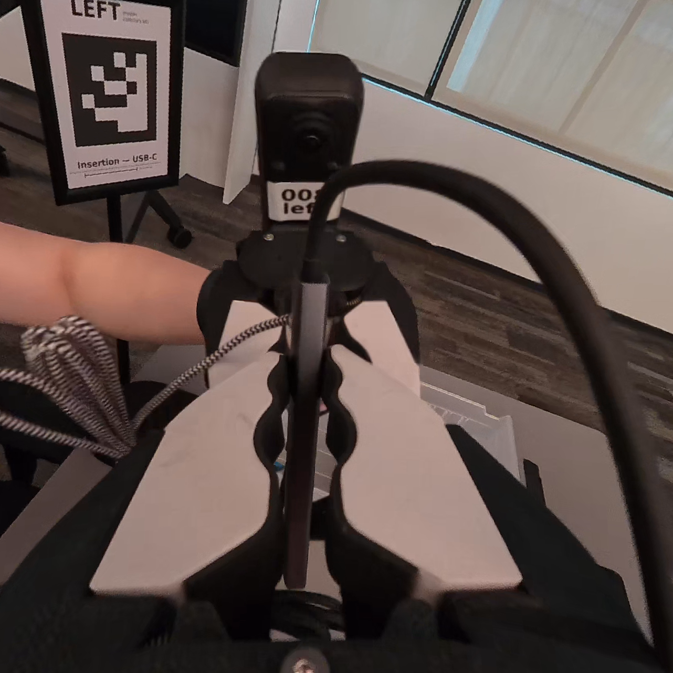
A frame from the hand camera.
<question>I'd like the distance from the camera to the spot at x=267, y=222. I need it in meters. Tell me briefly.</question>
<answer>Looking through the camera, the spot at x=267, y=222 is about 0.243 meters away.</answer>
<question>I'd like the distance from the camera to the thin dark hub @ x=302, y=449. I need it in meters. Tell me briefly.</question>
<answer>Looking through the camera, the thin dark hub @ x=302, y=449 is about 0.131 meters away.</answer>
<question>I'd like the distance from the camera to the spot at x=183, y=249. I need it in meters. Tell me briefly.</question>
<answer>Looking through the camera, the spot at x=183, y=249 is about 2.074 meters away.</answer>
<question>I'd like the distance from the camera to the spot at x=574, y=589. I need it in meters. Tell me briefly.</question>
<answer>Looking through the camera, the spot at x=574, y=589 is about 0.061 meters away.</answer>
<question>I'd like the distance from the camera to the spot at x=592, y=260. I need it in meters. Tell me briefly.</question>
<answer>Looking through the camera, the spot at x=592, y=260 is about 2.836 meters away.</answer>
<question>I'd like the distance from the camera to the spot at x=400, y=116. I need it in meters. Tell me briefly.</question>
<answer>Looking through the camera, the spot at x=400, y=116 is about 2.571 meters away.</answer>
